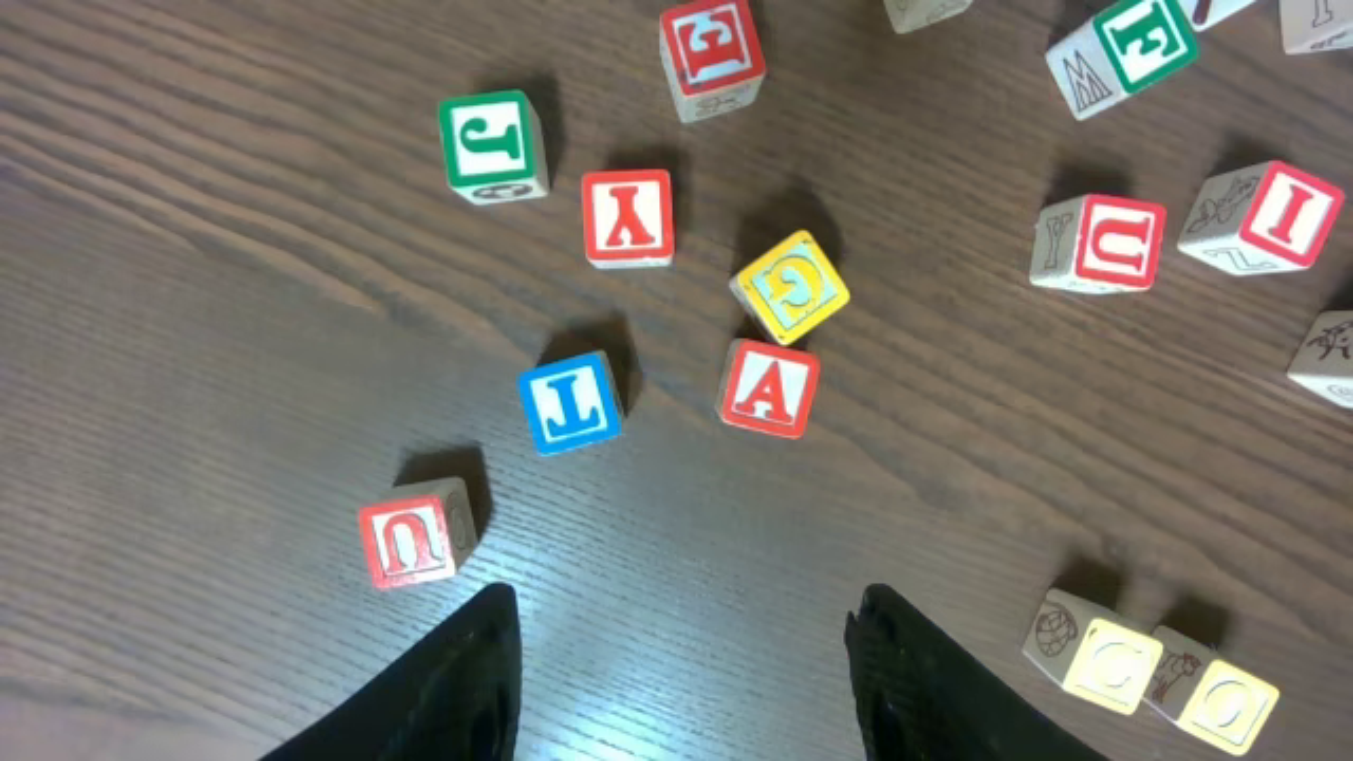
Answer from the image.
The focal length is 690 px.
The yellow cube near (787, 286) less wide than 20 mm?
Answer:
no
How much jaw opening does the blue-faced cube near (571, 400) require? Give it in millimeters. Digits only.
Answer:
32
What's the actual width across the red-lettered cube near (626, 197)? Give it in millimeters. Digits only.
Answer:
30
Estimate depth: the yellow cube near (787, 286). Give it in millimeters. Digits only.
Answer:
238
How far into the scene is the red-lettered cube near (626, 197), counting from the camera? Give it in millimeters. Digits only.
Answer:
234
